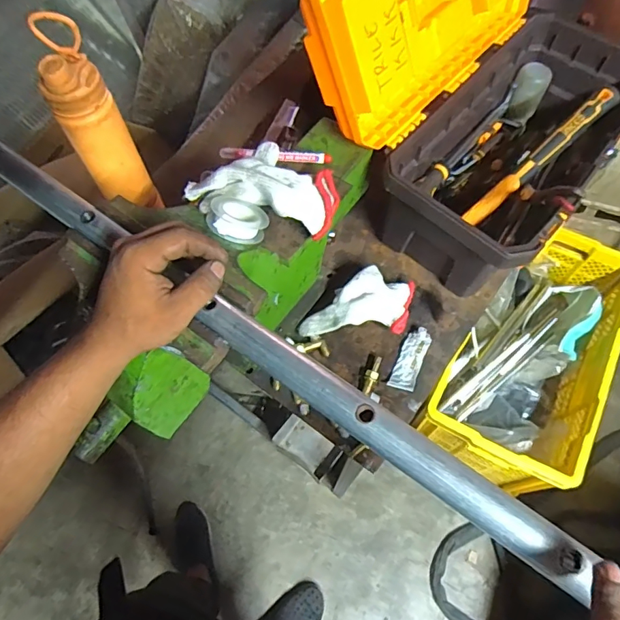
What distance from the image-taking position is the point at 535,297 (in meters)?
1.324

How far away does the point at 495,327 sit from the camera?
1.281 m

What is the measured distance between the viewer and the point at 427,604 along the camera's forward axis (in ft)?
3.774

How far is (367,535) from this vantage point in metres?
1.218

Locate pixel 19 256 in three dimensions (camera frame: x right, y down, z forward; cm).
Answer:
(-80.1, -14.8, 125.0)

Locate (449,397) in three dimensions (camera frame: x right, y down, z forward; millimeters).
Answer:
(380, 239, 1271)

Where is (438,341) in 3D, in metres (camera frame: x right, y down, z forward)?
(0.178, 0.044, 0.645)

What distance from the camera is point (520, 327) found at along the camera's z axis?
1266mm

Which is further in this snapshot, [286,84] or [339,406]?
[286,84]

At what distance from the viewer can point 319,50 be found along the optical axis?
50.9 centimetres

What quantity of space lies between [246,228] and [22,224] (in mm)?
1209

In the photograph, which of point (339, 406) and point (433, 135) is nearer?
point (339, 406)

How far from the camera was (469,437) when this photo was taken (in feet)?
3.366

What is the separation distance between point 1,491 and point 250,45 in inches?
50.75

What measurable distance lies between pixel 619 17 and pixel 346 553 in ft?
5.222

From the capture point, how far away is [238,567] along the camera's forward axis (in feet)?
3.824

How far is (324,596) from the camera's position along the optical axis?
1.151m

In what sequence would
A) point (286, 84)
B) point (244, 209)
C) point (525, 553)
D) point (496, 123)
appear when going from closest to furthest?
1. point (525, 553)
2. point (244, 209)
3. point (496, 123)
4. point (286, 84)

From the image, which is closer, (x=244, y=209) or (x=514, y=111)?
(x=244, y=209)

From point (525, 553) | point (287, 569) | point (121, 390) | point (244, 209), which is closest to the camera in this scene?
point (525, 553)

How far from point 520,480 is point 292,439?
58.6cm

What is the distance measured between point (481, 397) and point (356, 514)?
1.497ft

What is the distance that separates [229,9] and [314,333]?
1160 millimetres
